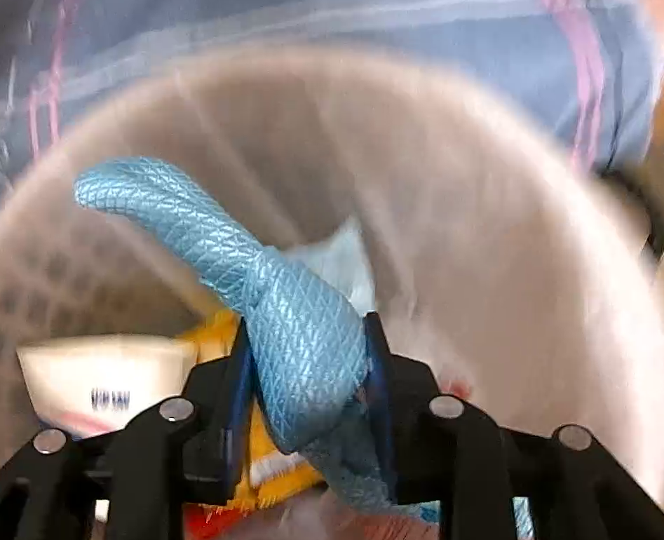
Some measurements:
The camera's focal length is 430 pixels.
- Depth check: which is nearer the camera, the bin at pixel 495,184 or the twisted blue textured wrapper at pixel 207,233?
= twisted blue textured wrapper
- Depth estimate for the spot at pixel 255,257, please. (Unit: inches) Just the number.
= 4
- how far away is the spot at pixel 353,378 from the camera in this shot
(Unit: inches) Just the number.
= 4
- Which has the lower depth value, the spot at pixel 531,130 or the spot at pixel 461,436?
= spot at pixel 461,436
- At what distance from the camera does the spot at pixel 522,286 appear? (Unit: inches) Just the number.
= 6
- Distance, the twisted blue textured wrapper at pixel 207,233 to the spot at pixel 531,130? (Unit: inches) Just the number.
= 4
